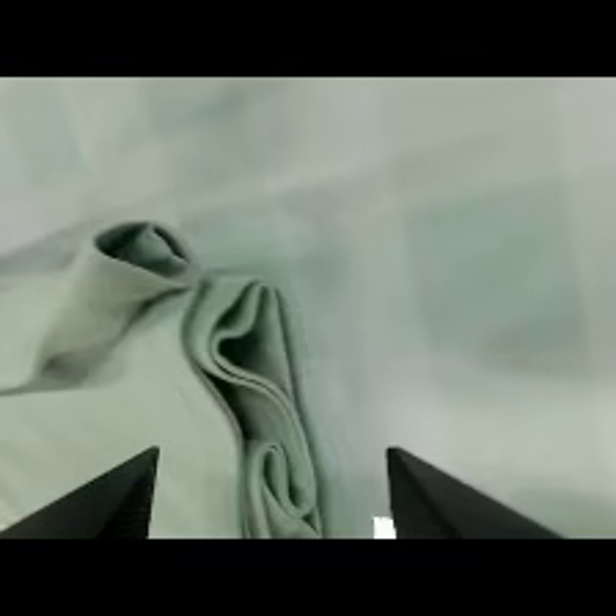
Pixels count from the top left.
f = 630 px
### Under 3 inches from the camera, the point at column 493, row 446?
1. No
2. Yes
1. No

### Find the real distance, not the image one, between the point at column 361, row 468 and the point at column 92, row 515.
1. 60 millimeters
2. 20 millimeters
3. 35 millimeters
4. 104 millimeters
4. 104 millimeters

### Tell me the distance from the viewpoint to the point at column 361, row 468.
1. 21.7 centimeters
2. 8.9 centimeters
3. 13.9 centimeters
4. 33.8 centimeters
1. 21.7 centimeters

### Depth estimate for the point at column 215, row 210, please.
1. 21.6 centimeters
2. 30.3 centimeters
1. 21.6 centimeters

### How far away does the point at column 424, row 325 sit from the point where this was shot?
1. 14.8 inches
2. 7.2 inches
2. 7.2 inches

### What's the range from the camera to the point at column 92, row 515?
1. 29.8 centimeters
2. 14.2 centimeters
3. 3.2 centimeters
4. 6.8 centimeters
2. 14.2 centimeters

